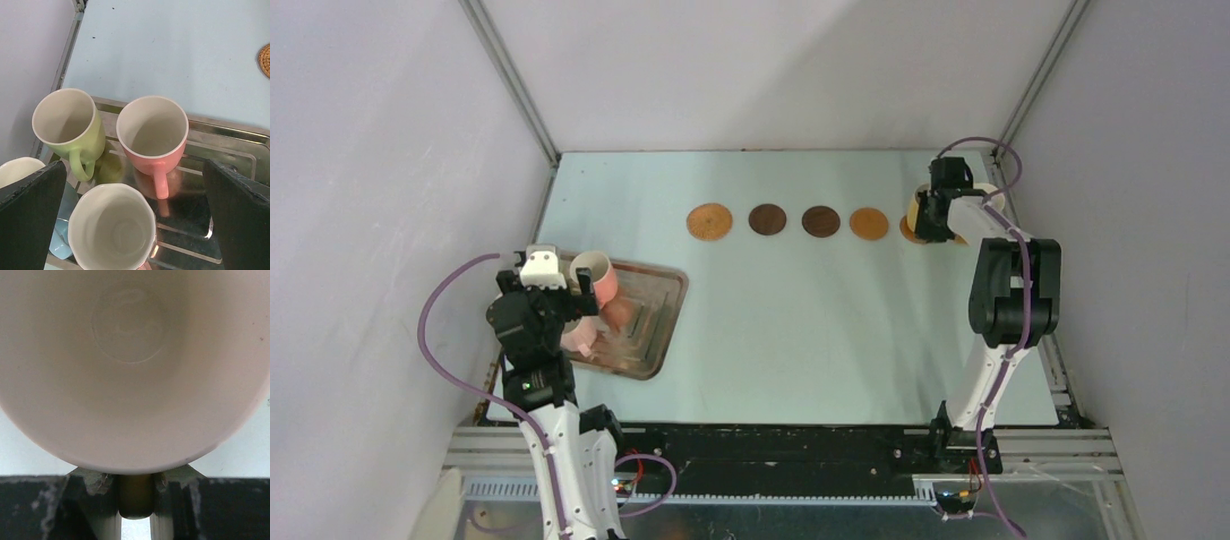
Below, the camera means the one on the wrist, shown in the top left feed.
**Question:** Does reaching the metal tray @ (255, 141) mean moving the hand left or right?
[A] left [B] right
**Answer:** B

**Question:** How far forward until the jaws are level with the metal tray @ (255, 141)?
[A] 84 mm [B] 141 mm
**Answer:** B

